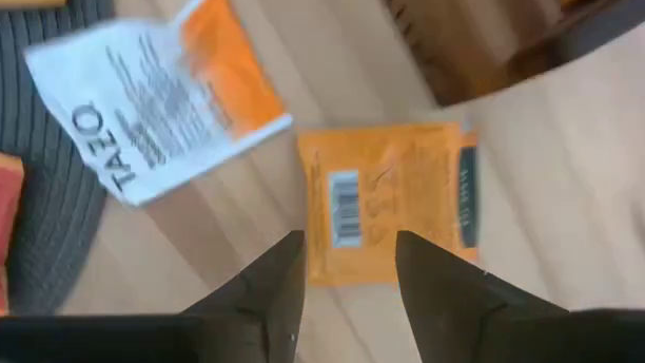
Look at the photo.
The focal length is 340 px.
I want to know how far point [228, 224] is from the camera. A rough figure will do.
143 mm
What's the depth of the white-and-orange sachet at pixel [151, 95] in this frame? A rough figure will do.
132 mm
I'd like the distance from the camera to point [369, 179]. A rough figure will do.
143 mm
Estimate how far the orange sachet at pixel [393, 201] lies from point [58, 198] in the physical scene. A rough figure will do.
136 mm
